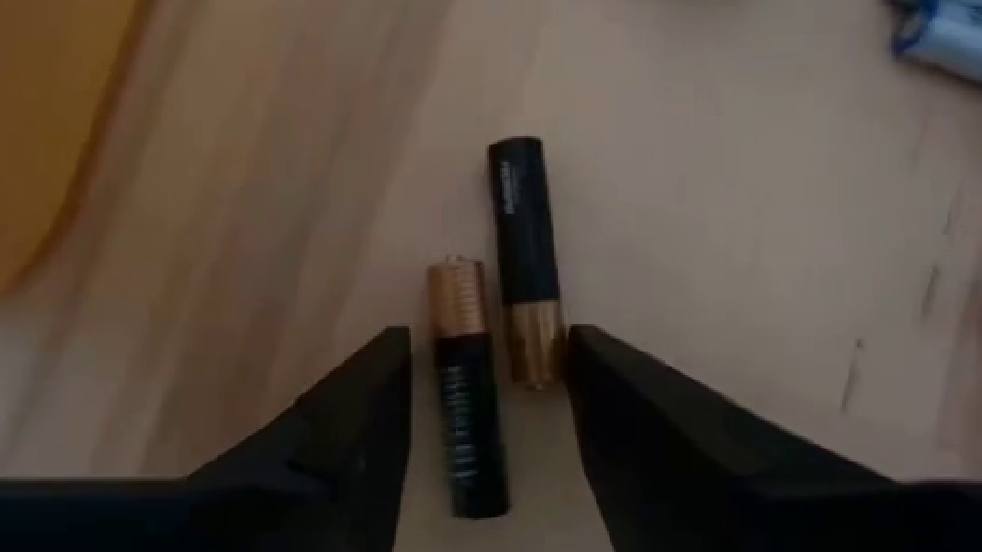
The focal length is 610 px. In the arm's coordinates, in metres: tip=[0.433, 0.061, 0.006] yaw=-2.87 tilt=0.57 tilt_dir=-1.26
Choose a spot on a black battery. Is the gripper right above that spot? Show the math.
Black battery: at (469, 388)
Spot straight below the gripper: (486, 353)
Offset right in the image ≈ -0.003 m
Offset up in the image ≈ -0.006 m
Image right, in the arm's axes = (cos(yaw), sin(yaw)) = (cos(-2.87), sin(-2.87)) = (-0.963, -0.268)
Image up, in the arm's axes = (-sin(yaw), cos(yaw)) = (0.268, -0.963)
Move = offset right · image right + offset up · image up = -0.003 · (-0.963, -0.268) + (-0.006) · (0.268, -0.963) = (0.001, 0.007) m
Goal = tip + move = (0.433, 0.061) + (0.001, 0.007) = (0.434, 0.068) m
Distance to move = √(0.001² + 0.007²) = 0.007 m
Lined up (within 0.02 m)? 0.007 < 0.02, so yes
